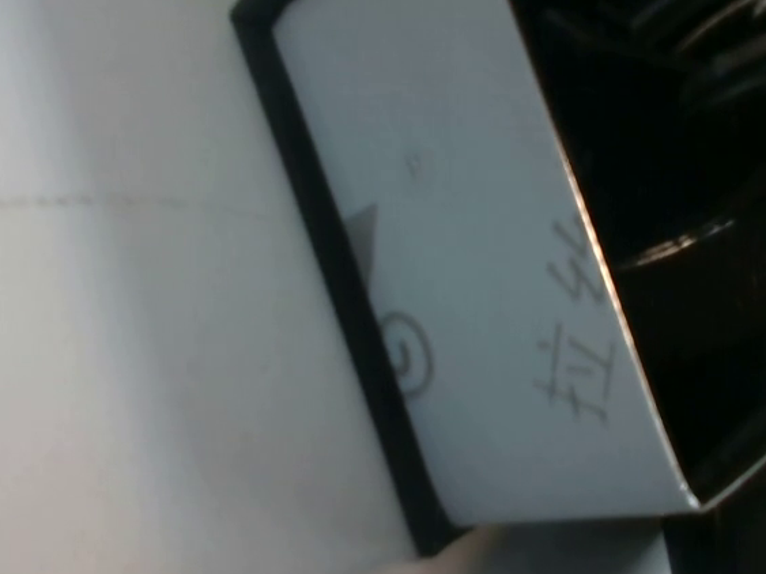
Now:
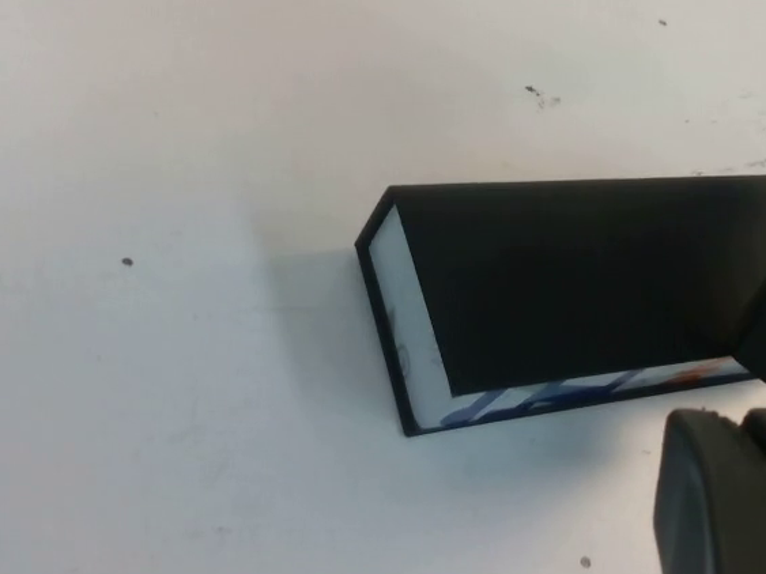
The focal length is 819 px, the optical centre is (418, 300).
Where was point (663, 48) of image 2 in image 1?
out of view
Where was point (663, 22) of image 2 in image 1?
out of view
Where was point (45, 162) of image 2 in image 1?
out of view
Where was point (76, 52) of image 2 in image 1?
out of view
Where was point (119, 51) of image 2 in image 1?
out of view
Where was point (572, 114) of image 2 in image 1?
out of view
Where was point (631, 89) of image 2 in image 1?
out of view
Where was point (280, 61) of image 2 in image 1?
out of view
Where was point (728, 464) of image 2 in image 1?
on the gripper
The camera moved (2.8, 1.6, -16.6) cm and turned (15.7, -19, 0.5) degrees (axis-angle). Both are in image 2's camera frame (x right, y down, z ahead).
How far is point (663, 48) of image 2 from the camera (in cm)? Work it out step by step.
Match in image 1: out of view, so can't triangulate
Depth ≈ 40.0 cm
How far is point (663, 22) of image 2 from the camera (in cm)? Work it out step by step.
Match in image 1: out of view, so can't triangulate
Depth ≈ 40.9 cm
